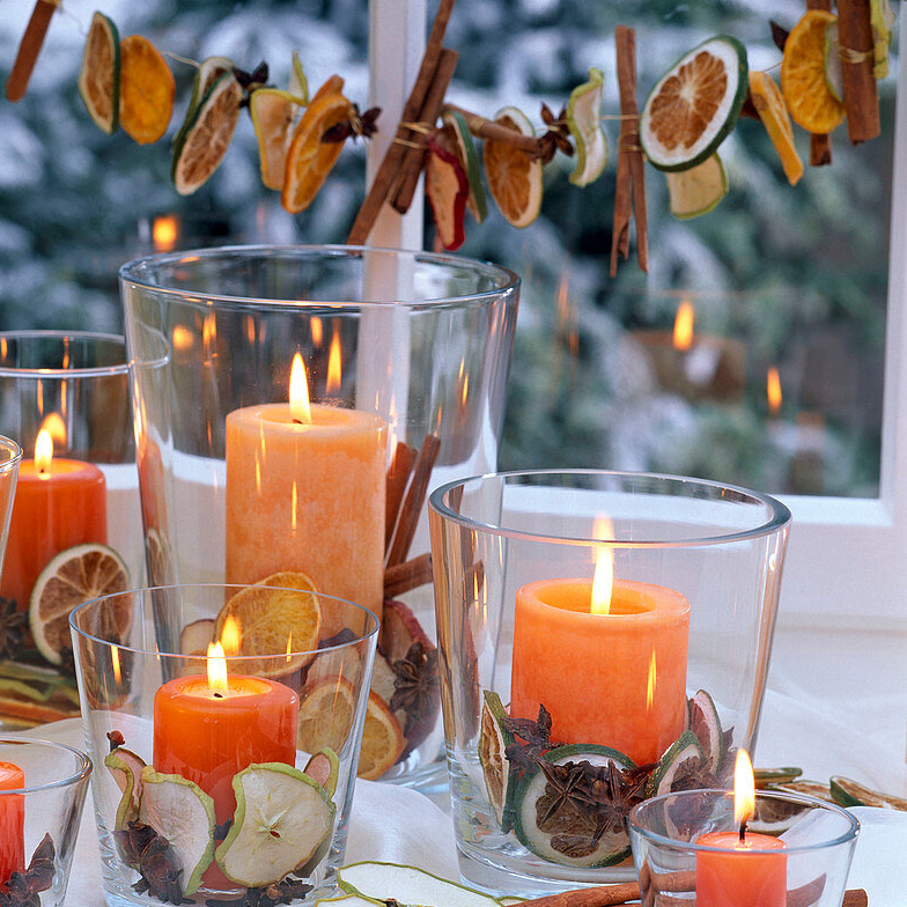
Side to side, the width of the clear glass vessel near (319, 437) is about 17.3 centimeters.
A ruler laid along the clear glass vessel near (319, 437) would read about 25.4 centimeters.
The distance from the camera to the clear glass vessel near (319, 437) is 97.5 centimeters.
